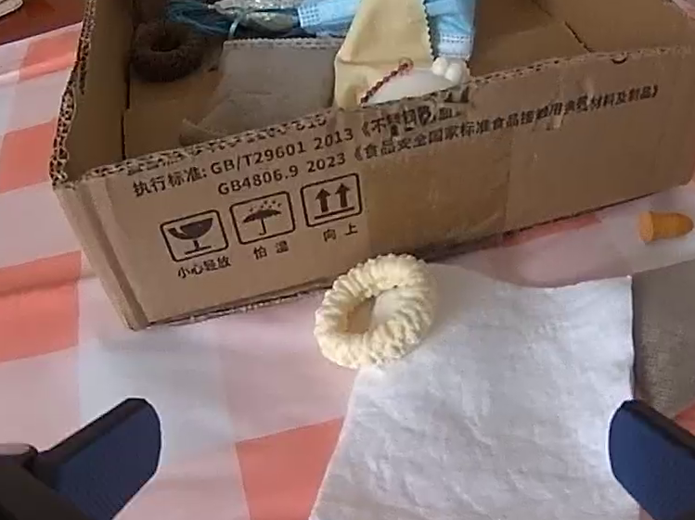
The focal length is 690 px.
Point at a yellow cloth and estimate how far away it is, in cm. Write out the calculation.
Position in the image: (390, 28)
Opposite edges: (348, 31), (429, 31)
Size in pixels = 429 - 348 = 81 px
True size ≈ 3.8 cm
Depth = focal length · true size / size in pixels = 690 · 3.8 / 81 = 32.4 cm
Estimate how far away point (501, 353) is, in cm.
23.1
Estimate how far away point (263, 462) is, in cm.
21.2
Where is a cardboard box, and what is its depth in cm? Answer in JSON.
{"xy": [585, 107], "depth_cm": 23.5}
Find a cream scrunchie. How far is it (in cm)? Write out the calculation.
Position in the image: (390, 337)
Opposite edges: (315, 332), (432, 292)
Size in pixels = √((432 - 315)² + (332 - 292)²) = 124 px
True size ≈ 4.2 cm
Depth = focal length · true size / size in pixels = 690 · 4.2 / 124 = 23.4 cm
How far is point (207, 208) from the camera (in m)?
0.217
